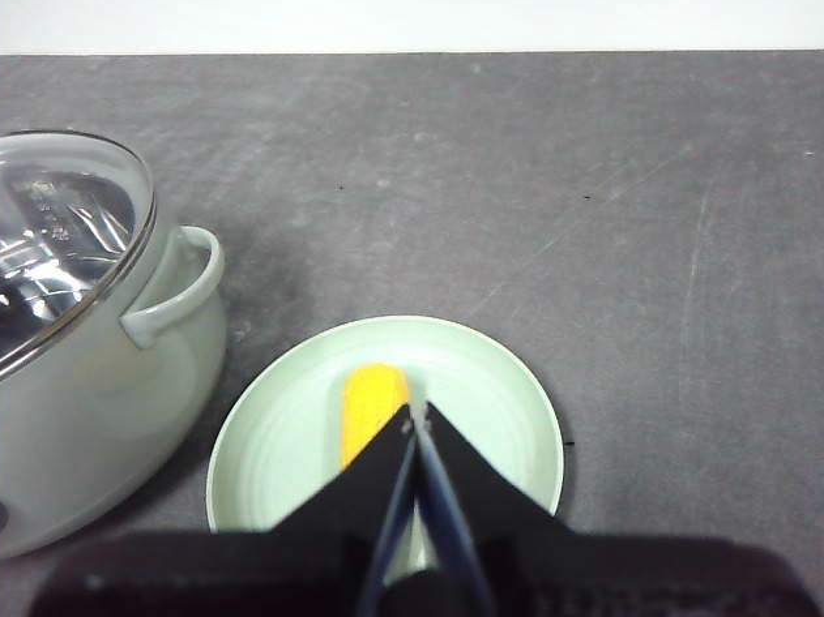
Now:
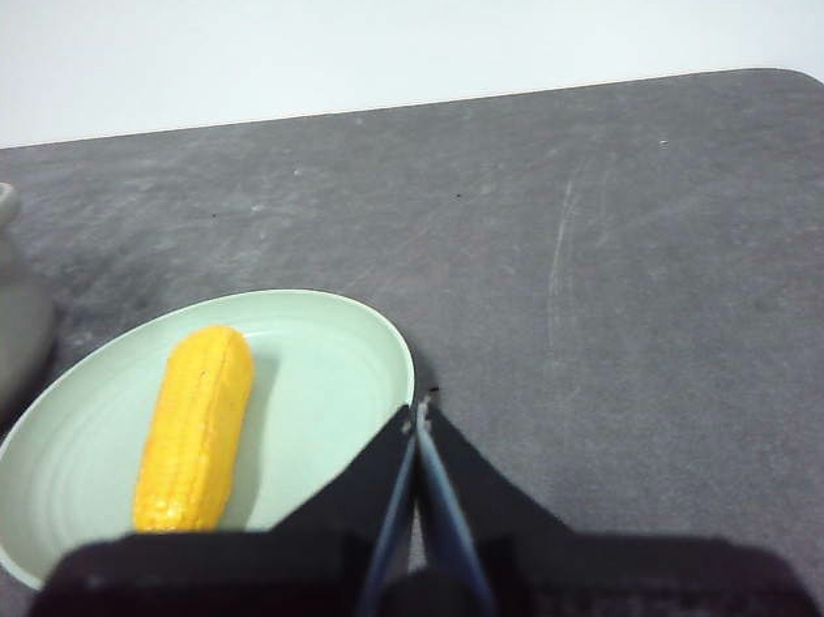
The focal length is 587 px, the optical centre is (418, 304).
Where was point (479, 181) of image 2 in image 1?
[609, 181]
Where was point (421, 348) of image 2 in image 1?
[555, 394]
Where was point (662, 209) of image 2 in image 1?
[800, 252]
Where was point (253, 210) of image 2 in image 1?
[379, 186]
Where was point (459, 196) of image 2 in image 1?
[587, 198]
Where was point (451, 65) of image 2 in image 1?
[582, 13]
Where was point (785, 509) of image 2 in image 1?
out of view
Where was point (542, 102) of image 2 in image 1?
[677, 68]
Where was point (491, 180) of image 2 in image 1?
[621, 181]
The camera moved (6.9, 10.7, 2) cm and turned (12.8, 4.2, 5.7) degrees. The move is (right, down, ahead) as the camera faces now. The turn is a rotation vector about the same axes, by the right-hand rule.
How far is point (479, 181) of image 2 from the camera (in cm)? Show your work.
Same point in image 1: (609, 181)
Lens distortion: small
With the camera's turn undone = (609, 181) rotated by (-12.8, -4.2, -5.7) degrees = (552, 299)
Disparity in y = 299 - 181 = 118 px
Pixels from centre = 299 - 304 = -5 px
Depth = (focal length · move down - pixels from centre · move ahead) / disparity = (587 · 10.7 - (-5) · 2) / 118 = (6280.9 - (-10)) / 118 = 6290.9 / 118 = 53.3 cm
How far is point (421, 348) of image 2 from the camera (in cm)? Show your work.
Same point in image 1: (555, 394)
Lens distortion: small
With the camera's turn undone = (555, 394) rotated by (-12.8, -4.2, -5.7) degrees = (532, 520)
Disparity in y = 520 - 348 = 172 px
Pixels from centre = 520 - 304 = 216 px
Depth = (focal length · move down - pixels from centre · move ahead) / disparity = (587 · 10.7 - 216 · 2) / 172 = (6280.9 - 432) / 172 = 5848.9 / 172 = 34.0 cm
